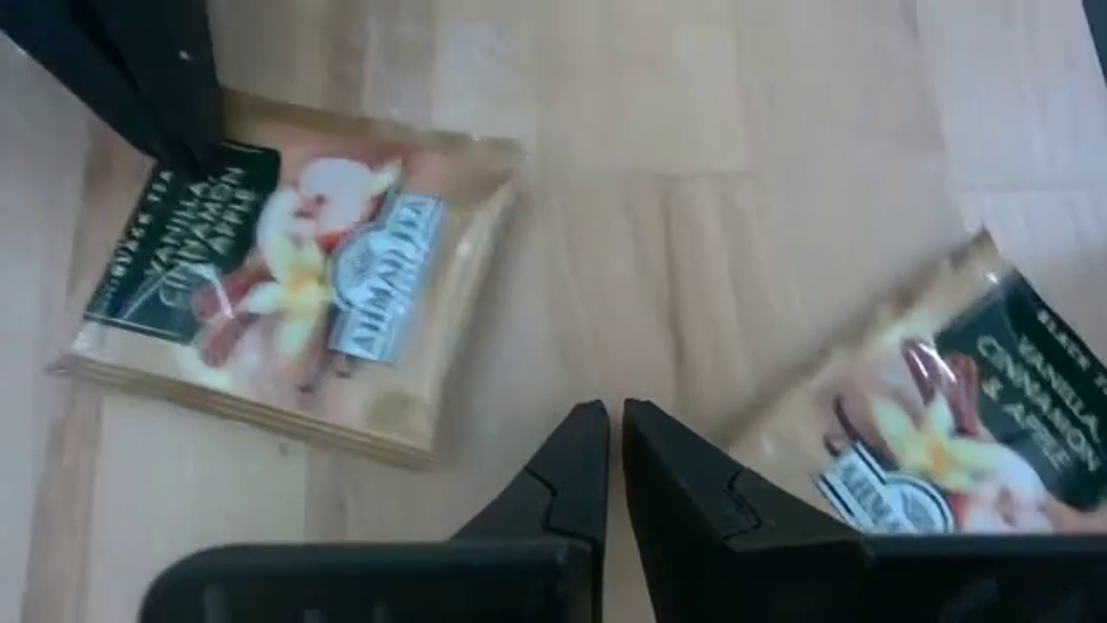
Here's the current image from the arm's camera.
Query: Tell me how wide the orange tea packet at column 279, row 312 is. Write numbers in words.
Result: three inches
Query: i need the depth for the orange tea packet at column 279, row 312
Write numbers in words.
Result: four inches
